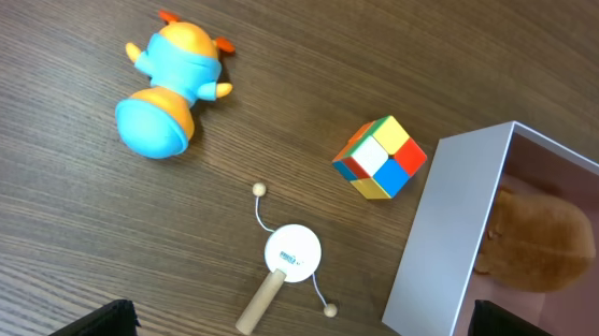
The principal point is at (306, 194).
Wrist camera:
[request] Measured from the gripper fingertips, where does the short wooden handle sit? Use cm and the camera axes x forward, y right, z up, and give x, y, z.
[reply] (19.7, -2.9, -4.6)
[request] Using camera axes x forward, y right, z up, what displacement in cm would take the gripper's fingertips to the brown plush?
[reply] (20.1, 20.0, -1.6)
